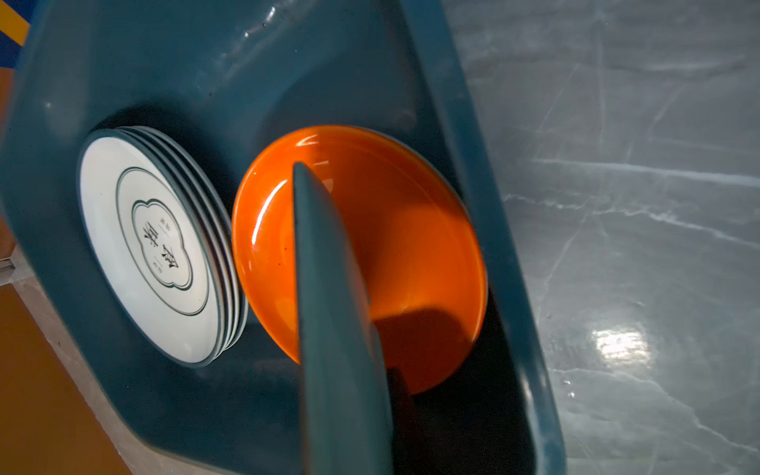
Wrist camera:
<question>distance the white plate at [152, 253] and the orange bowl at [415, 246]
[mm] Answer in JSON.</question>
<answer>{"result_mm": 228}</answer>
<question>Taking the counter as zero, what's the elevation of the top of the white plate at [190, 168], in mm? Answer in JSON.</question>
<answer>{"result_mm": 32}</answer>
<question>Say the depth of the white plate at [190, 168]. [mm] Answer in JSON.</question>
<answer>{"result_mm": 174}</answer>
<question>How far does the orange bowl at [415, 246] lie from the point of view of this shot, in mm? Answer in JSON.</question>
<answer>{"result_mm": 126}</answer>
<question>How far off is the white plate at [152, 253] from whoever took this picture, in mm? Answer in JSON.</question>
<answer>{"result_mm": 225}</answer>
